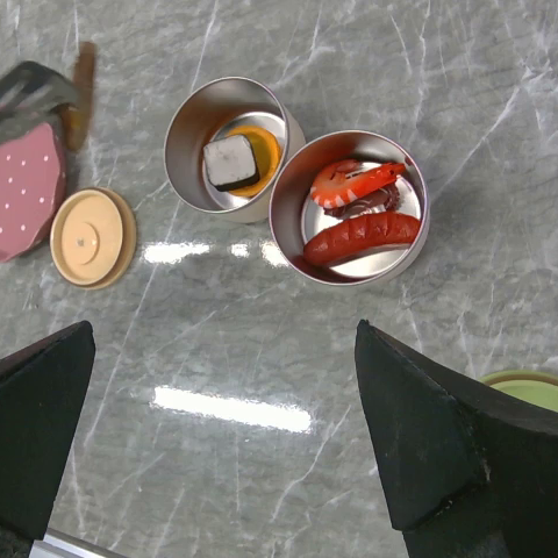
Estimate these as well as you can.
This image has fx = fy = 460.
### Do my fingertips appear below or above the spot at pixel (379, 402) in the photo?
Above.

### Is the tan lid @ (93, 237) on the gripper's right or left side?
left

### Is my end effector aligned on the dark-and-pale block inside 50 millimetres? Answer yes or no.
No.

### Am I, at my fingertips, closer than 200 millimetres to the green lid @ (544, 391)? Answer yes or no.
No.

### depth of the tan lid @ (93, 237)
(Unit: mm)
502

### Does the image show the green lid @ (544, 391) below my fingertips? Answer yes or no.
Yes.

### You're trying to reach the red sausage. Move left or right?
right

